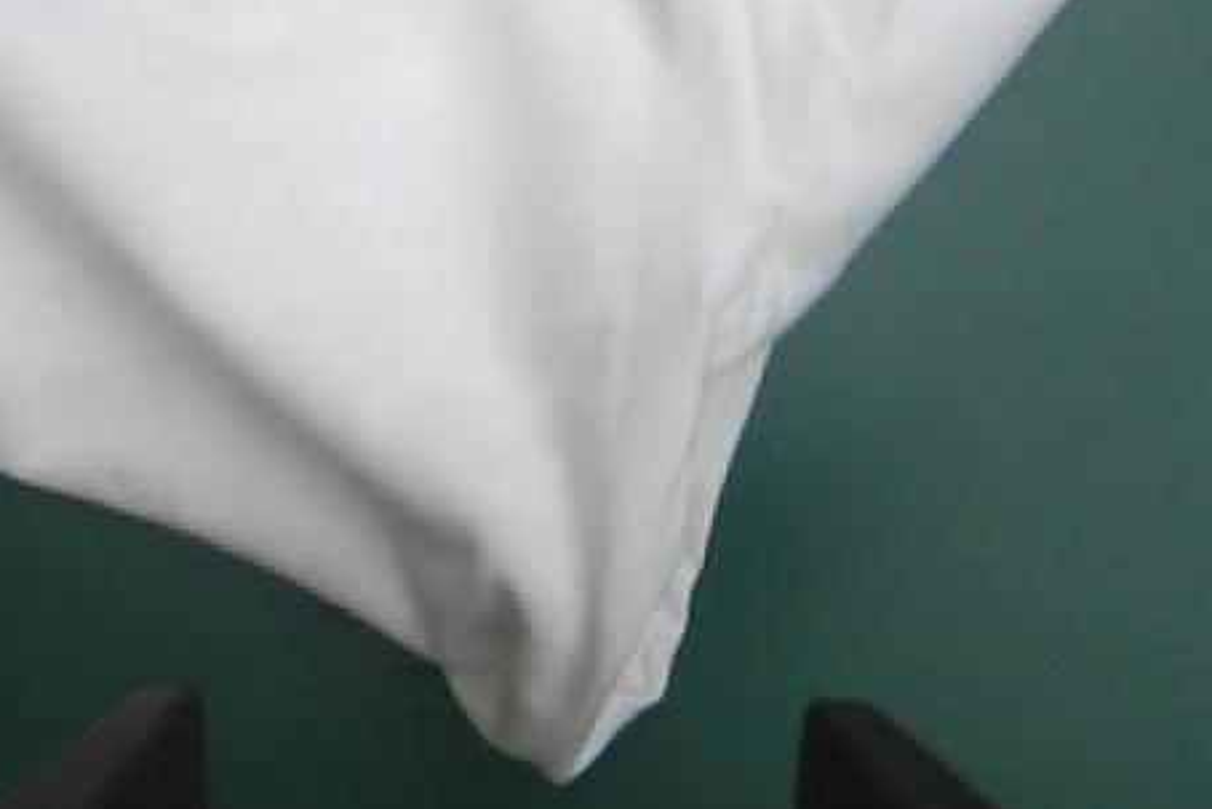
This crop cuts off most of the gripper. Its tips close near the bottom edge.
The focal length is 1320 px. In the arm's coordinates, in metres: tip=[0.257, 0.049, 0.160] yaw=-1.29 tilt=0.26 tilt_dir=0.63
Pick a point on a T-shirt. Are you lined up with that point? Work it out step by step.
T-shirt: pixel (305, 214)
Where the gripper would land: (531, 628)
Error right in the image ≈ -0.034 m
Error up in the image ≈ 0.055 m
Image right, in the arm's axes = (cos(yaw), sin(yaw)) = (cos(-1.29), sin(-1.29)) = (0.277, -0.961)
Image up, in the arm's axes = (-sin(yaw), cos(yaw)) = (0.961, 0.277)
Move = error right · image right + error up · image up = -0.034 · (0.277, -0.961) + 0.055 · (0.961, 0.277) = (0.043, 0.048) m
New position = tip + move = (0.257, 0.049) + (0.043, 0.048) = (0.300, 0.097) m
Length of the move = √(0.043² + 0.048²) = 0.064 m
Lined up (within 0.02 m)? 0.064 ≥ 0.02, so no
